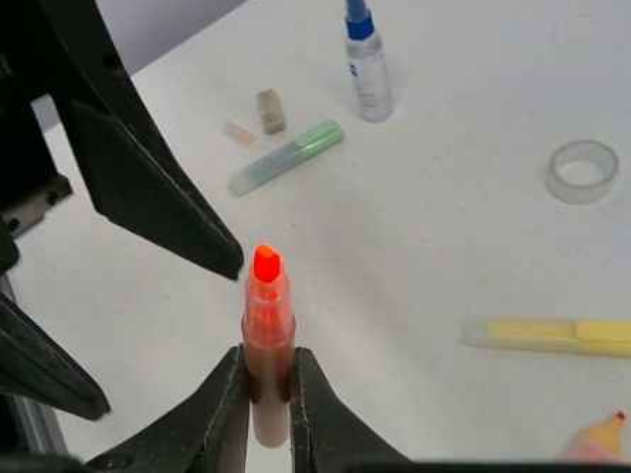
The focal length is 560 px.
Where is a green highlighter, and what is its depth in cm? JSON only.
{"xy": [328, 132], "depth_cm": 52.7}
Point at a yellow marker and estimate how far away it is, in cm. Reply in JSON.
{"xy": [596, 337], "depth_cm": 37.0}
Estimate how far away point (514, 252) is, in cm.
43.3
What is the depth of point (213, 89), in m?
0.63
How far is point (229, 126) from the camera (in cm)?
58.9
